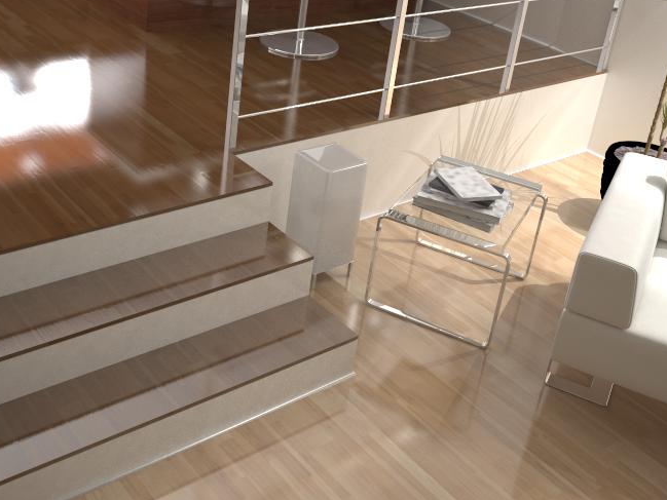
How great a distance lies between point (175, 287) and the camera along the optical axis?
2668mm

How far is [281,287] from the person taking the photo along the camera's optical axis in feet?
9.48

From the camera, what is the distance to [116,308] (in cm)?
254

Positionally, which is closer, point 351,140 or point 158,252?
point 158,252

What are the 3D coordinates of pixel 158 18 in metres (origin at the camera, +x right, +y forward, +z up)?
(-0.83, 4.17, 1.10)

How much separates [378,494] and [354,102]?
1.75 m

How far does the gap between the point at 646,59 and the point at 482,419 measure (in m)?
2.35

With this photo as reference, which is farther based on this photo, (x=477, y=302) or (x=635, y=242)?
(x=477, y=302)

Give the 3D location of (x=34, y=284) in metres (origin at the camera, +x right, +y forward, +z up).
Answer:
(-0.86, 2.57, -0.10)

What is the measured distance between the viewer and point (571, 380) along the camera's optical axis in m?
3.05

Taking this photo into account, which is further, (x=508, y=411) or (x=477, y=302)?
(x=477, y=302)

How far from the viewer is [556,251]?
379 centimetres

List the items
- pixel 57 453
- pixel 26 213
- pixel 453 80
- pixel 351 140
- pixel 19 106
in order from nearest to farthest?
pixel 57 453, pixel 26 213, pixel 19 106, pixel 351 140, pixel 453 80

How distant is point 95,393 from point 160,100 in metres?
1.41

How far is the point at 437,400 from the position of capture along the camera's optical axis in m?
2.87

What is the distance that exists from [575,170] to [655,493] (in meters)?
2.16

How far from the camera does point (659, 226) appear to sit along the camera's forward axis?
3.01 m

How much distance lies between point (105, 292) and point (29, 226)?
0.95ft

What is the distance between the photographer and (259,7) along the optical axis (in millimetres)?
4527

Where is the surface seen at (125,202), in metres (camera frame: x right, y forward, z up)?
(-0.64, 2.75, 0.15)

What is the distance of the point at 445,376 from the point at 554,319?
0.59 m

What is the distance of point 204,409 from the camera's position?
8.30ft

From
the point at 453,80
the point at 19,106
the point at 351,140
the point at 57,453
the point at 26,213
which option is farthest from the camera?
the point at 453,80
